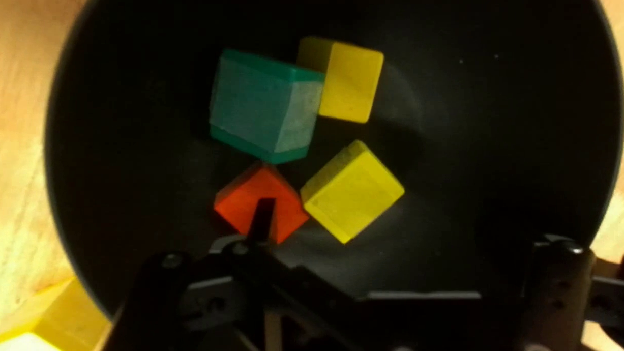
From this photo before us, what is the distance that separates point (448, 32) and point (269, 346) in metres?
0.125

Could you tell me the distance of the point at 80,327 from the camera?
168 mm

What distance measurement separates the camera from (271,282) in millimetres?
91

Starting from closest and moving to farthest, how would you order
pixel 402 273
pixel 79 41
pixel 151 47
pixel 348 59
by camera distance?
pixel 79 41, pixel 151 47, pixel 348 59, pixel 402 273

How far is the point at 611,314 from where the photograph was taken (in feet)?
0.374

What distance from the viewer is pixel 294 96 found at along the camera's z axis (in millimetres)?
130

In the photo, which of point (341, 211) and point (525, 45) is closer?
point (525, 45)

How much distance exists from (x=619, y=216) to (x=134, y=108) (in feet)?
0.790

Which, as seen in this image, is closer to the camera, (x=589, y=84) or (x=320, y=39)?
(x=589, y=84)

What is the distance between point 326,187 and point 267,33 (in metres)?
0.065

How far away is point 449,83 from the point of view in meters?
0.153

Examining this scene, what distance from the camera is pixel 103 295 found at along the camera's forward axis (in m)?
0.119

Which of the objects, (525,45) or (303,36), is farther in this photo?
(303,36)

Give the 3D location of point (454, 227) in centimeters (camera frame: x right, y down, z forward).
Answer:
(6.4, 2.3, 16.6)

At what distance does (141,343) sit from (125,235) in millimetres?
64

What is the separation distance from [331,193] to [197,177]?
0.058 m

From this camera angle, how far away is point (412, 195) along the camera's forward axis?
176mm

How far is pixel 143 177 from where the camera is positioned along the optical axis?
0.458 feet

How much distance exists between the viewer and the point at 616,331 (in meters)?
0.112

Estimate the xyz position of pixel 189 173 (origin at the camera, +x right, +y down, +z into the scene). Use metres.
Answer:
(-0.051, -0.001, 0.157)

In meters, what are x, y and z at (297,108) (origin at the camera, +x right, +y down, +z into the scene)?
(-0.005, -0.024, 0.134)

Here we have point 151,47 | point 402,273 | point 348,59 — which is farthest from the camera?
point 402,273

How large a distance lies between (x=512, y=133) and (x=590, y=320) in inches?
2.69
